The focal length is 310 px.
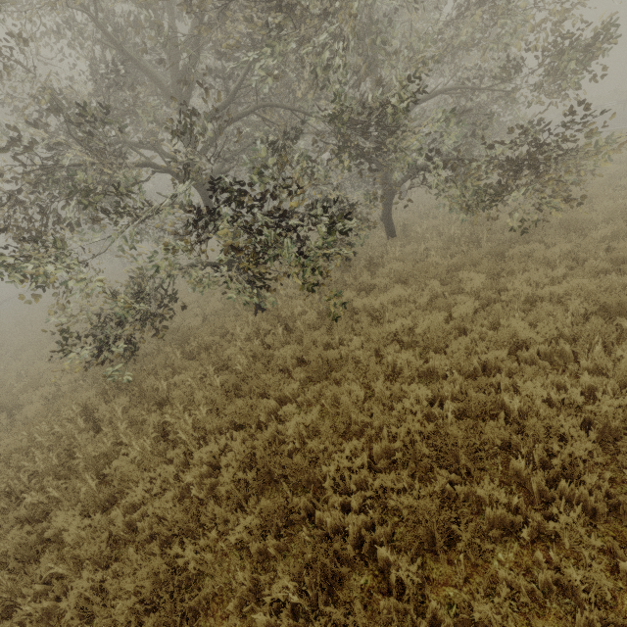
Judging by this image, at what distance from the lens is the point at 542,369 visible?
536 centimetres

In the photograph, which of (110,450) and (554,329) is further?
(110,450)

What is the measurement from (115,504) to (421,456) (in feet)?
17.7

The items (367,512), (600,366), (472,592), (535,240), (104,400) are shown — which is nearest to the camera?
(472,592)

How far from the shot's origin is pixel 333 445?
16.1ft

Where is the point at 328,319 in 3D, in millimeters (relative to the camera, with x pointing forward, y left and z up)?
(8586, -416, -174)

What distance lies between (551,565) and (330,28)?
813cm

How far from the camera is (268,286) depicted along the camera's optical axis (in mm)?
7496

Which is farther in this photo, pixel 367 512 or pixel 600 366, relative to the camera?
pixel 600 366

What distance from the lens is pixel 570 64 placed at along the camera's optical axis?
758 cm

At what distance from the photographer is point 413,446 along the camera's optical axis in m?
4.57

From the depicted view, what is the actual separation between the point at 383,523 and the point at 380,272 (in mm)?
7786

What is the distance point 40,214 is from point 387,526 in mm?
8354

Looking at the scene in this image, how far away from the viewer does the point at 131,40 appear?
33.0 feet

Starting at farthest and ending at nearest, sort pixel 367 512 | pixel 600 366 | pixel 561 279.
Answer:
1. pixel 561 279
2. pixel 600 366
3. pixel 367 512

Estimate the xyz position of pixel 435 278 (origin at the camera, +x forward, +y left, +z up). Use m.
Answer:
(8.88, -3.46, 0.99)

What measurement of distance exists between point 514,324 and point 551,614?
430cm

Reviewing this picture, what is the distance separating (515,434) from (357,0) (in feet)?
24.1

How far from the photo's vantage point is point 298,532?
4.22 metres

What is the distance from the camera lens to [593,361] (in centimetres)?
502

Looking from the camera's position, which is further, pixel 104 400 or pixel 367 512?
pixel 104 400

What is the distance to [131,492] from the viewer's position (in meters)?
5.15

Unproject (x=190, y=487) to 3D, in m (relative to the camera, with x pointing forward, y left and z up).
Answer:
(4.98, 1.95, -2.76)
